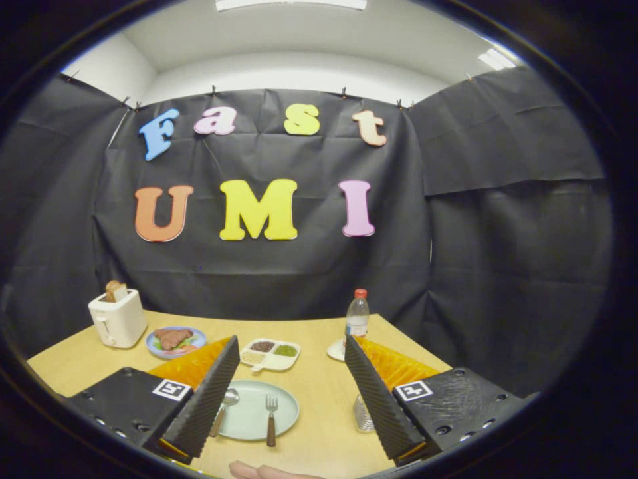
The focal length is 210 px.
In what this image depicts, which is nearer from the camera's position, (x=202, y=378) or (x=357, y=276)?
(x=202, y=378)

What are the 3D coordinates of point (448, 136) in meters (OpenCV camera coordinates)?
(0.688, -0.607, 0.823)

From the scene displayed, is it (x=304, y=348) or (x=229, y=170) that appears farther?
(x=229, y=170)

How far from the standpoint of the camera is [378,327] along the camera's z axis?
2.294 ft

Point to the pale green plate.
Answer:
(250, 408)

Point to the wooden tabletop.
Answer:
(326,425)

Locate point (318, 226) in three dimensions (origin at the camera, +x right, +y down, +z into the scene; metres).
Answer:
(-0.001, -0.068, 0.978)

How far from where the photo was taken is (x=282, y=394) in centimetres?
31.5

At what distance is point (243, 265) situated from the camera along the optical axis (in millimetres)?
894

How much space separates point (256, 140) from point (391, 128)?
767 millimetres

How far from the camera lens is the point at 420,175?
3.438 ft

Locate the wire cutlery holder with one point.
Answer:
(363, 414)

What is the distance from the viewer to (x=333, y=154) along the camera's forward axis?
0.997 metres

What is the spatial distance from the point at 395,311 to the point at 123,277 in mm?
1414

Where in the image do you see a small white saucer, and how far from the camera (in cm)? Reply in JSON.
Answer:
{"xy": [337, 350], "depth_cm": 54.2}

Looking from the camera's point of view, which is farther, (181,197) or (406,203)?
(406,203)

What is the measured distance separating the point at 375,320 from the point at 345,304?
25.2 cm

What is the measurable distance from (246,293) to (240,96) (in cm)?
119.4

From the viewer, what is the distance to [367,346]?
0.401ft

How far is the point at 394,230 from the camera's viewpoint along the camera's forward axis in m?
1.035

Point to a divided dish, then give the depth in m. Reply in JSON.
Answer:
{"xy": [271, 354], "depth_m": 0.497}

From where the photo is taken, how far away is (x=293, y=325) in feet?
2.435

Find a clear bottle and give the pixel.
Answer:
(357, 314)
